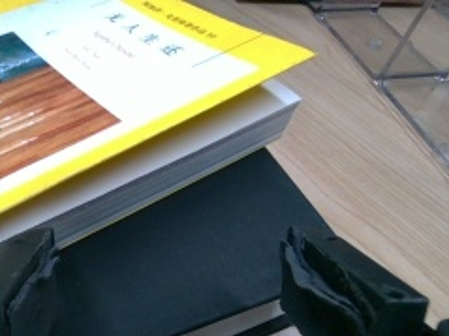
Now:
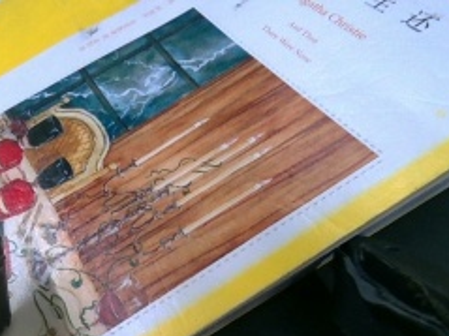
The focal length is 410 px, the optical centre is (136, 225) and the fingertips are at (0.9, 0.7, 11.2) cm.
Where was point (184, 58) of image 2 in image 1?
out of view
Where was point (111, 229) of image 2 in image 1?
out of view
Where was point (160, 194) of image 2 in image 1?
out of view
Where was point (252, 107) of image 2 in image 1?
[38, 94]
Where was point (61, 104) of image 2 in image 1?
out of view
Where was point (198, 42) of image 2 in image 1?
[9, 53]
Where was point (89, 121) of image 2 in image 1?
out of view
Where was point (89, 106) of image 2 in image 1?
out of view
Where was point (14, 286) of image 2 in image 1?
out of view
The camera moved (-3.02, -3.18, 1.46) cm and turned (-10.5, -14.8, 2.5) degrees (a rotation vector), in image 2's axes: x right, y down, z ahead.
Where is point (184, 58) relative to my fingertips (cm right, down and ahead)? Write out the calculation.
In image 1: out of view, so can't triangulate
Depth by eye ≈ 12.3 cm
Right of the camera = (x - centre x) * depth / focal length = (184 - 136) * 12.3 / 410 = 1.4 cm
Down from the camera = (y - centre y) * depth / focal length = (58 - 225) * 12.3 / 410 = -5.0 cm
Offset = (right, down, depth) - fingertips = (1.4, -5.0, 12.3) - (0.9, 0.7, 11.2) = (0.5, -5.7, 1.1) cm
Between the fingers? no
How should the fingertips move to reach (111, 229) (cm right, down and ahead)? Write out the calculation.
In image 1: out of view, so can't triangulate
Depth by eye ≈ 10.0 cm
Right of the camera = (x - centre x) * depth / focal length = (111 - 136) * 10.0 / 410 = -0.6 cm
Down from the camera = (y - centre y) * depth / focal length = (229 - 225) * 10.0 / 410 = 0.1 cm
Offset = (right, down, depth) - fingertips = (-0.6, 0.1, 10.0) - (0.9, 0.7, 11.2) = (-1.5, -0.6, -1.2) cm
Between the fingers? yes
